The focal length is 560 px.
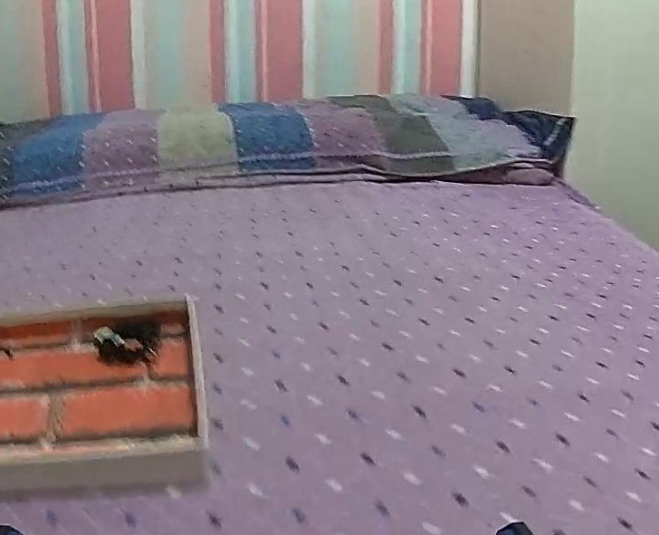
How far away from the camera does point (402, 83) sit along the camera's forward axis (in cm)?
180.0

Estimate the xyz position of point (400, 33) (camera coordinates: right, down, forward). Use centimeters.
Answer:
(25.1, -78.4, 174.1)

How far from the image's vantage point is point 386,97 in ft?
5.196

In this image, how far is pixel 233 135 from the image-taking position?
117.7cm

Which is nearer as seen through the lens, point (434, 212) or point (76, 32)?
point (434, 212)

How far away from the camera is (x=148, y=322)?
0.525 meters

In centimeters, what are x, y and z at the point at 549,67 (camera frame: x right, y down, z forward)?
(59.1, -55.2, 135.6)

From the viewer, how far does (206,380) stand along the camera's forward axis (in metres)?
0.466

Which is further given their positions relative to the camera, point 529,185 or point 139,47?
point 139,47

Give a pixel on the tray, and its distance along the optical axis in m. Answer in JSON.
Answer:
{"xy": [2, 472], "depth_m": 0.298}

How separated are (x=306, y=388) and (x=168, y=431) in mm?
122

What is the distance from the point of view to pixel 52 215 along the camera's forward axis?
982 mm

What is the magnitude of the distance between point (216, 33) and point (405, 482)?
1623 millimetres

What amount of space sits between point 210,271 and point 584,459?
0.484 meters

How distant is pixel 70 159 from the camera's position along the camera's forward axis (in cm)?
109.6

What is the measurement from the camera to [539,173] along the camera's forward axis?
51.41 inches

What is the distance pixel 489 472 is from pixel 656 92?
4.467ft

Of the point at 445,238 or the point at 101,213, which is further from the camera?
the point at 101,213
